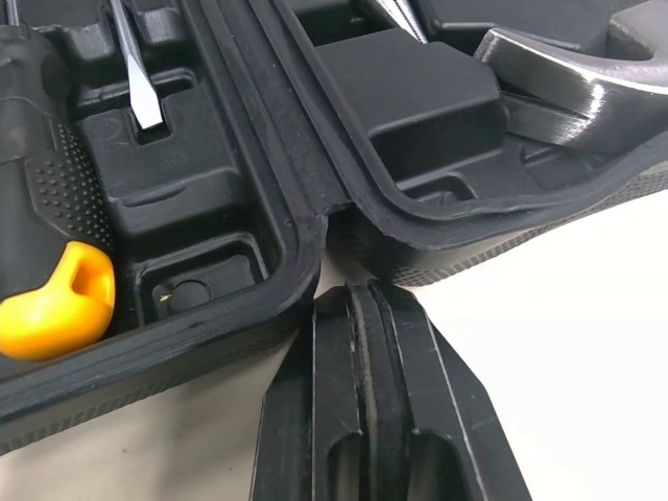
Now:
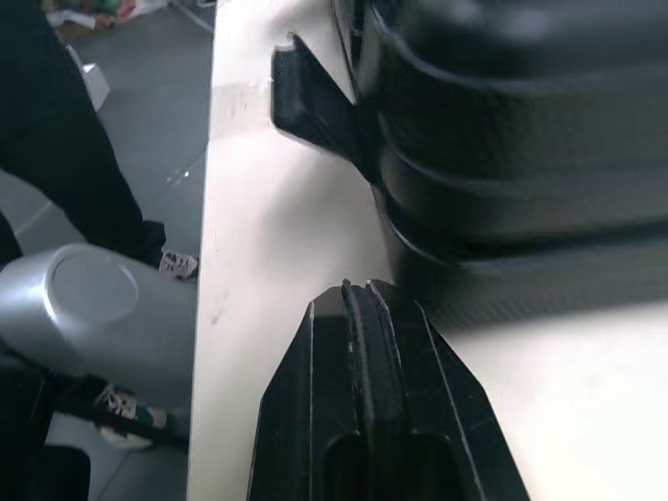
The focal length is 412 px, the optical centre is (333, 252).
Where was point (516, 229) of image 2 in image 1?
moved
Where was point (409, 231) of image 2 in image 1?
moved
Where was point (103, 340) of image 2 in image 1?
out of view
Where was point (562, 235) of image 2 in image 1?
moved
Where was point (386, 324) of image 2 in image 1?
on the gripper
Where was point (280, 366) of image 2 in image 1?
on the gripper
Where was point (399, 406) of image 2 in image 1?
on the gripper
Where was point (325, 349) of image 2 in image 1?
on the gripper
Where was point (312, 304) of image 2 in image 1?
on the gripper
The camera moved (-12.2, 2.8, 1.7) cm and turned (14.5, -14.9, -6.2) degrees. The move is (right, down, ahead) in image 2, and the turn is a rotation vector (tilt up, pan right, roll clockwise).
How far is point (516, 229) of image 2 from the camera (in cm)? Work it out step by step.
Same point in image 1: it moved, so can't triangulate
Depth ≈ 6.4 cm
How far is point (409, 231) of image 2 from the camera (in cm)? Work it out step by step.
Same point in image 1: it moved, so can't triangulate
Depth ≈ 7.1 cm
